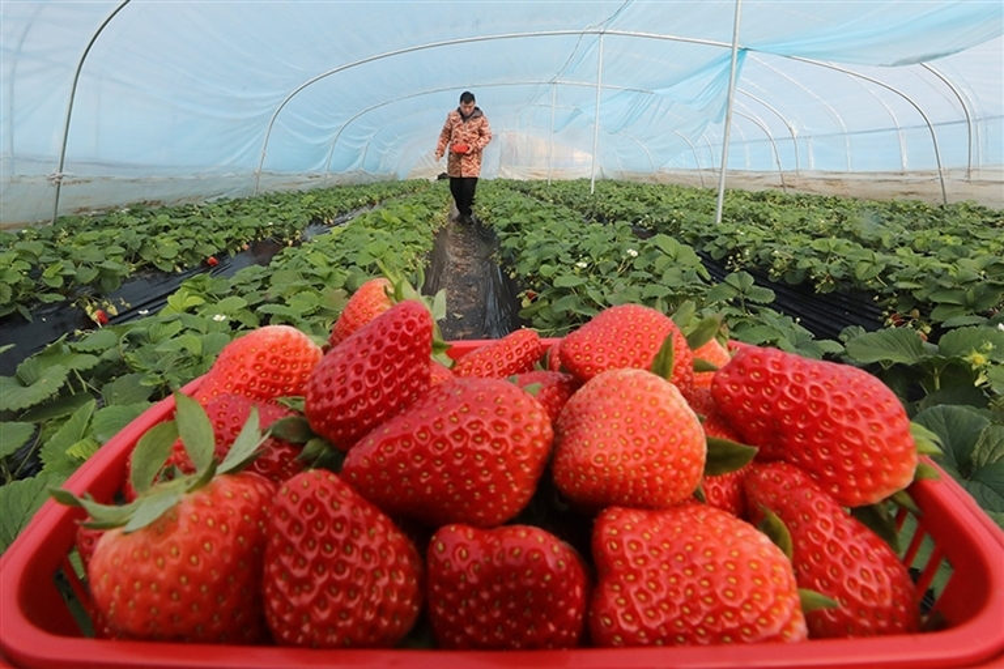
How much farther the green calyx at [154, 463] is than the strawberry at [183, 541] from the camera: 2.5 cm.
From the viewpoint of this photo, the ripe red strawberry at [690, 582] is 15.1 cm away.
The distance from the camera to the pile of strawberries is 16.1 cm.
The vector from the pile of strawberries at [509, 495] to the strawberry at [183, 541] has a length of 6.8 cm.
